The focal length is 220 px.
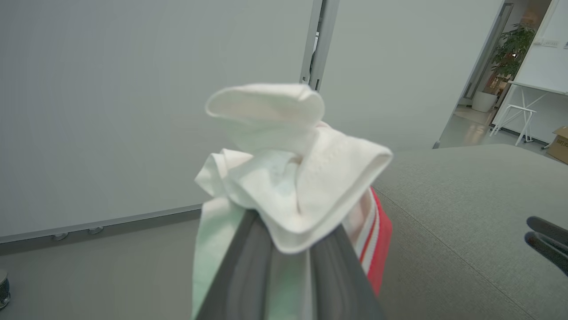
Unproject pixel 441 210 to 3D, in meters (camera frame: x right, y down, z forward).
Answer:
(0.298, 0.111, 0.406)

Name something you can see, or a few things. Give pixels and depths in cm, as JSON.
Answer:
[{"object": "white fabric", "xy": [288, 177], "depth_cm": 7.4}]

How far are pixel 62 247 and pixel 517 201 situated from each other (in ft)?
3.720

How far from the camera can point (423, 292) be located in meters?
0.356

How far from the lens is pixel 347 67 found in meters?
0.725

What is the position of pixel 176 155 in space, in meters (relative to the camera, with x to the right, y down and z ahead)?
(-0.296, 0.009, 0.588)

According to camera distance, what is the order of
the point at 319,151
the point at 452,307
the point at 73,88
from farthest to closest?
1. the point at 73,88
2. the point at 452,307
3. the point at 319,151

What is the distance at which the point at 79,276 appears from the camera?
0.505 meters

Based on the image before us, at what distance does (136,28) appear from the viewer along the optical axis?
0.430 metres

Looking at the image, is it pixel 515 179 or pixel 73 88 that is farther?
pixel 515 179

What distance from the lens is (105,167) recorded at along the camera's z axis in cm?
51.7

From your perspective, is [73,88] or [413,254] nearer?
[413,254]

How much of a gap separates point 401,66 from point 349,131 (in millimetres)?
326

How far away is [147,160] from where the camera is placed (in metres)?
0.559

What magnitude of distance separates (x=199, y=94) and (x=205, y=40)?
12.8 centimetres

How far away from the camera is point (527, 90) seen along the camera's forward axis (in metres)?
2.646

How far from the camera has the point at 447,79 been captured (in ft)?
3.416

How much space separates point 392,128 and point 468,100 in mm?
4451
